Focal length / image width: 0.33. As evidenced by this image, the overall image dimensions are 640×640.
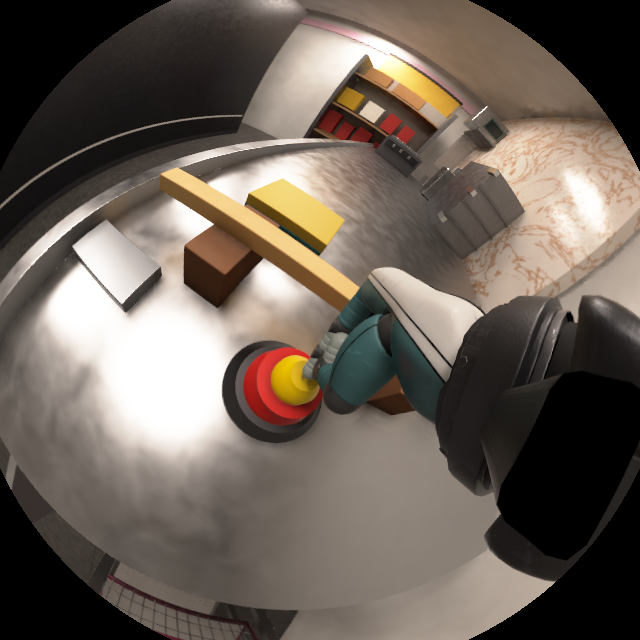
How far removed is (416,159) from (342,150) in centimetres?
144.9

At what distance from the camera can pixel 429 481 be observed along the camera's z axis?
0.28 meters

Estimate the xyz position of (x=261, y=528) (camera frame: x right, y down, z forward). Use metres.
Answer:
(-0.064, 0.227, 0.145)

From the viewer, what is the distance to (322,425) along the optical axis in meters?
0.24

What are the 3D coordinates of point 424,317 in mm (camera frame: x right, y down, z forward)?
(36, -1, 68)

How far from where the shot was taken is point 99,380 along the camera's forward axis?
0.13 m

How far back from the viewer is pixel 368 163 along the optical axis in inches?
47.22

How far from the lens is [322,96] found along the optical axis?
89.33 inches

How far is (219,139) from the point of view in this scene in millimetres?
2135

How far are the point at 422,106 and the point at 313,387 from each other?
11.840 feet

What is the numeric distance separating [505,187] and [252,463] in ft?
5.48

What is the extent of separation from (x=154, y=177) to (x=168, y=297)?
0.23m

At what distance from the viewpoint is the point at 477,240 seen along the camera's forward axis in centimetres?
111.2

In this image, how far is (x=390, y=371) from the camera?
0.09 m

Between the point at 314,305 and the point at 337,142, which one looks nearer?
the point at 314,305

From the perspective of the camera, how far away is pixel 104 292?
16.3 centimetres

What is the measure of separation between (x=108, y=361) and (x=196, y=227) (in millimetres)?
234

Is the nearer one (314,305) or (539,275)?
(314,305)

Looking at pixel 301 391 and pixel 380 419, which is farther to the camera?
pixel 380 419

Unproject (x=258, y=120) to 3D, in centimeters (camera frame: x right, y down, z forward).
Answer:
(-125.2, -406.2, 283.8)

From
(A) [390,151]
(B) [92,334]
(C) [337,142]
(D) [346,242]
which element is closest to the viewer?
(B) [92,334]

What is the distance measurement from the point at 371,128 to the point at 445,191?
216.9 centimetres

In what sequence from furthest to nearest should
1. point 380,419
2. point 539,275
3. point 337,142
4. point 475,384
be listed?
point 337,142
point 539,275
point 380,419
point 475,384
